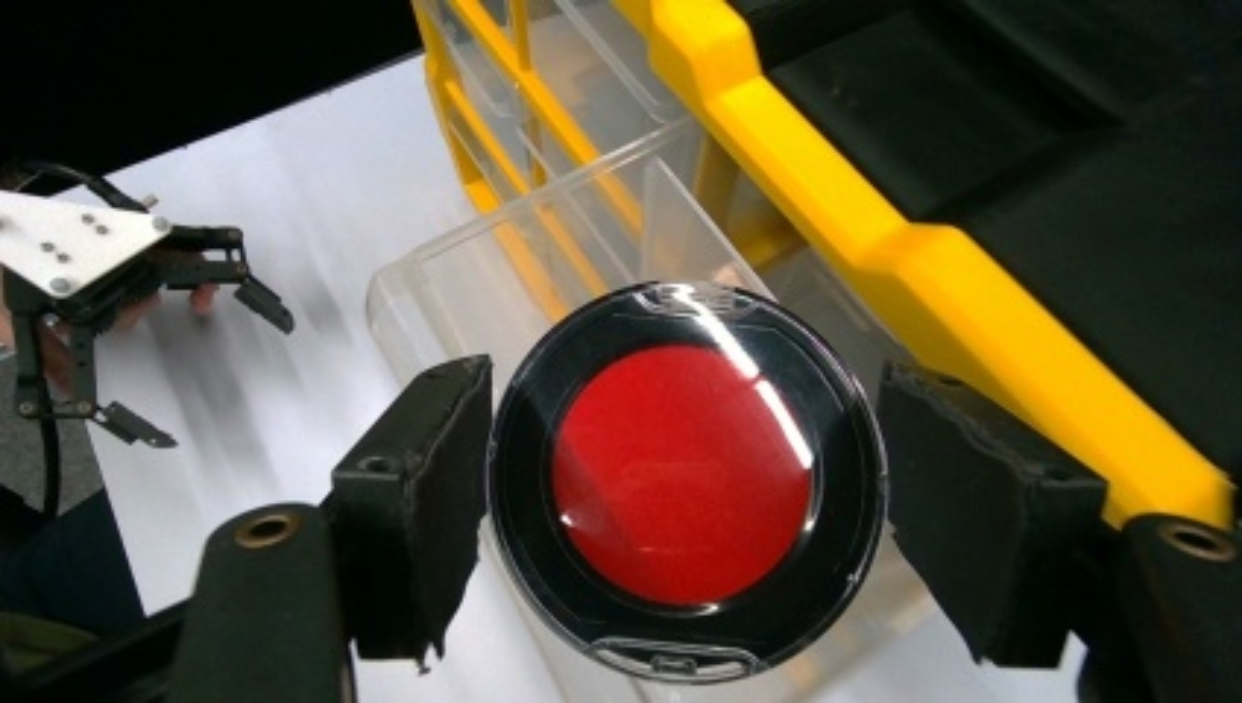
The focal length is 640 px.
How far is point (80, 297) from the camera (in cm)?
33.5
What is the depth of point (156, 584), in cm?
38.6
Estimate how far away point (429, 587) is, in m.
0.070
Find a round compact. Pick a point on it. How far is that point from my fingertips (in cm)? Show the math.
Where the fingertips would meet: pixel (669, 400), depth ≈ 11.2 cm
Round compact: pixel (686, 490), depth ≈ 8.2 cm
Forward = object depth − fingertip depth = 8.2 − 11.2 = -3.0 cm
Right of the fingertips ≈ 0.0 cm
Down from the fingertips ≈ 0.9 cm
Distance = √(forward² + right² + down²) = √((-3.0)² + 0.0² + 0.9²) = 3.1 cm
